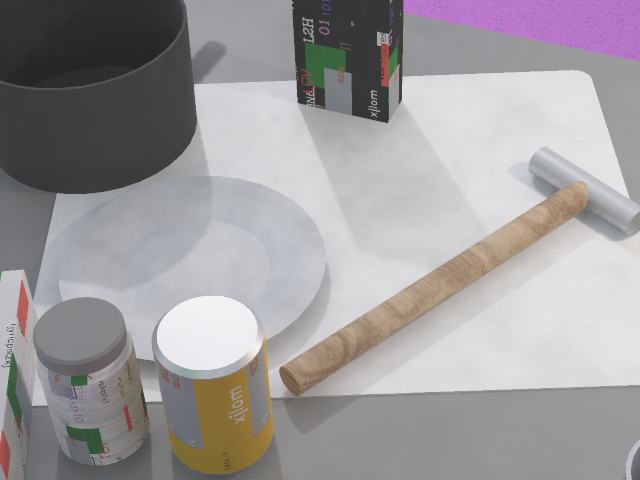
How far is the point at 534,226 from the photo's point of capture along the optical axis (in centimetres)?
97.0

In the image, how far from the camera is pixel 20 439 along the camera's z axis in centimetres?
83.0

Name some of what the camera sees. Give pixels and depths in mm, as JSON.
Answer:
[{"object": "can", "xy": [214, 383], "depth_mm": 757}, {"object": "hammer", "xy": [468, 266], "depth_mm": 937}]

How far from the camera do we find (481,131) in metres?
1.099

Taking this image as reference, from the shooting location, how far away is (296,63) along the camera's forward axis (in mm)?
1108

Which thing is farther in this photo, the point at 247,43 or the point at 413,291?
the point at 247,43

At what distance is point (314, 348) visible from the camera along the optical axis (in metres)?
0.878

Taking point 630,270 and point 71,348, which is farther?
point 630,270

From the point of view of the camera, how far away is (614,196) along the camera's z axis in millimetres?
987

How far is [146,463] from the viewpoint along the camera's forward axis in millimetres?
838

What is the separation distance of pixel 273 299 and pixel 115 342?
0.628 ft

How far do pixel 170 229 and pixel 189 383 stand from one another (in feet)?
0.899

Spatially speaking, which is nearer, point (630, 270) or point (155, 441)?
point (155, 441)

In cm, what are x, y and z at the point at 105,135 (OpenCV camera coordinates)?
(-18.3, -8.9, 101.3)

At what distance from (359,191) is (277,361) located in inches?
8.12

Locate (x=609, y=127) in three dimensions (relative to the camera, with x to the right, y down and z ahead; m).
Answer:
(0.268, -0.104, 1.100)

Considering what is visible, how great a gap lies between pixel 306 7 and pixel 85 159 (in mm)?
238

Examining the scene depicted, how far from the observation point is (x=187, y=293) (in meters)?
0.952
